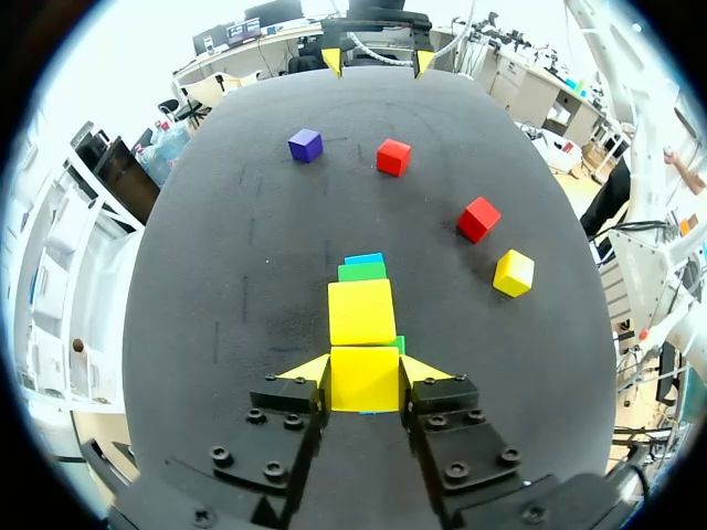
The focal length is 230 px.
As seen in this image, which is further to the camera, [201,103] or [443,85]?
[201,103]

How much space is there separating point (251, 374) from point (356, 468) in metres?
0.125

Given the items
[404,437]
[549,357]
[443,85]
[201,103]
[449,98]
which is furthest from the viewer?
[201,103]

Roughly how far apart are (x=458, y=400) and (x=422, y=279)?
0.492ft

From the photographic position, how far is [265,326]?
0.636 feet

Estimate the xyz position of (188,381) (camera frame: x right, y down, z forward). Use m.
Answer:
(-0.180, 0.114, 0.167)

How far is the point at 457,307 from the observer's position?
0.659 ft

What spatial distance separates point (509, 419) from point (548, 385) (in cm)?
5.9

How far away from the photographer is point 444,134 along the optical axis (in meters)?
0.304

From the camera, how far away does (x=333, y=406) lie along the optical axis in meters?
0.098

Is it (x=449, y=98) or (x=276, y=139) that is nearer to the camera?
(x=276, y=139)

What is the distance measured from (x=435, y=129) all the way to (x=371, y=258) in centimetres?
26.9

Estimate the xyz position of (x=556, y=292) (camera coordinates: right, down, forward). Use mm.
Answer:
(227, 26, 205)

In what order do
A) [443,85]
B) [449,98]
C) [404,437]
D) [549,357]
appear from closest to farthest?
[404,437], [549,357], [449,98], [443,85]

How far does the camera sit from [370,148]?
284mm

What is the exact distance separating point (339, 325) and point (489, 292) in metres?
0.170

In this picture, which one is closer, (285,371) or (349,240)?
(285,371)

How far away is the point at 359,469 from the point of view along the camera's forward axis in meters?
0.144

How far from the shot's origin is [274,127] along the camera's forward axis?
12.39 inches

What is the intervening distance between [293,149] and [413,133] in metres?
0.179

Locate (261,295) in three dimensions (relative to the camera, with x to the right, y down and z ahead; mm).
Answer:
(-98, 24, 205)

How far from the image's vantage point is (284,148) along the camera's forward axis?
0.288 m

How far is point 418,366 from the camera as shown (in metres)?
0.095
